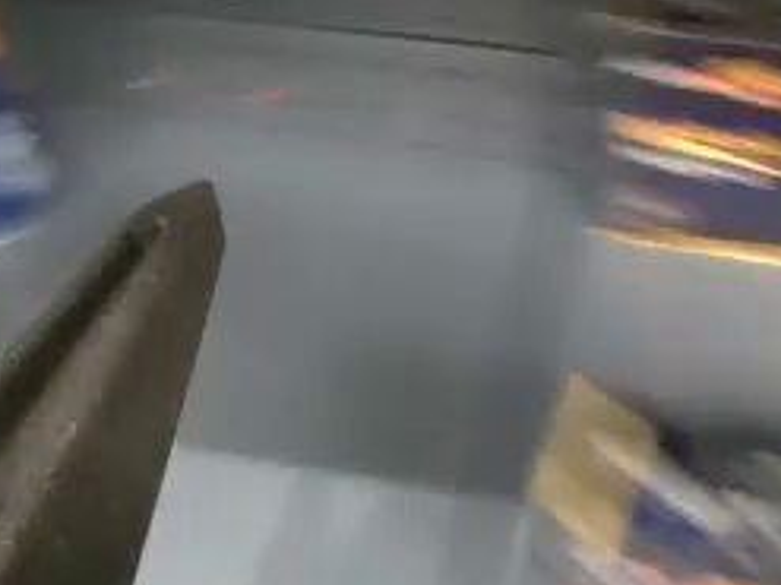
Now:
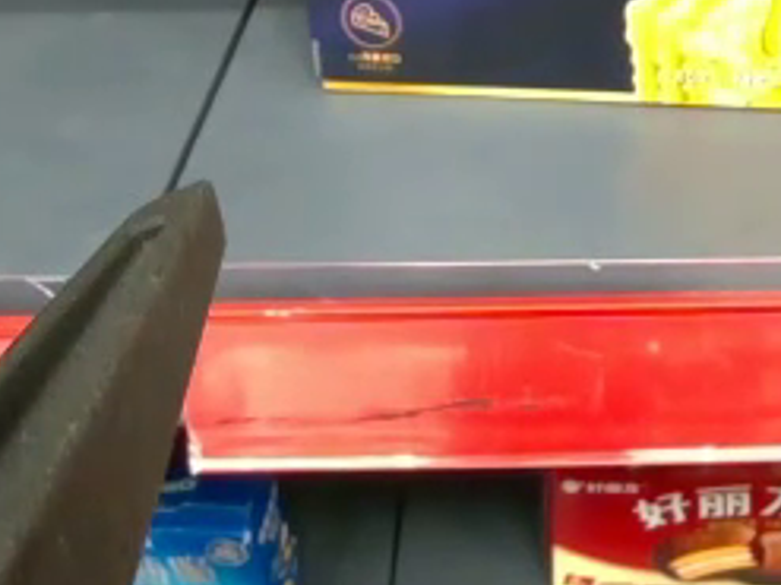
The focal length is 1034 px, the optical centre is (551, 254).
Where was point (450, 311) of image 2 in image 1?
out of view
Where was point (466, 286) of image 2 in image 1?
out of view
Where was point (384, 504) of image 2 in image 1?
out of view
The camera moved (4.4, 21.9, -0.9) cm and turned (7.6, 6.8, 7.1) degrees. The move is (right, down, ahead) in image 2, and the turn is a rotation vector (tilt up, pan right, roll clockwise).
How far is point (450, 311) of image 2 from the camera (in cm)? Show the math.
Match in image 1: out of view, so can't triangulate
Depth by eye ~ 25.0 cm
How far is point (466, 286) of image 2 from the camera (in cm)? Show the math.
Match in image 1: out of view, so can't triangulate
Depth by eye ~ 25.6 cm
